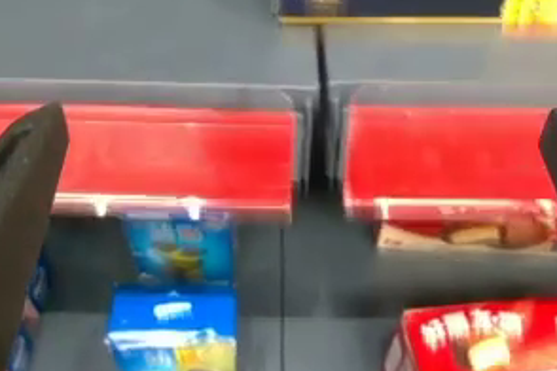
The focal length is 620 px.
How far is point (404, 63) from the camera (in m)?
0.236
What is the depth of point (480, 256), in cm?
62.3
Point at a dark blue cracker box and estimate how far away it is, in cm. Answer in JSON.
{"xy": [173, 326], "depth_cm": 46.7}
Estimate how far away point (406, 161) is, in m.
0.233
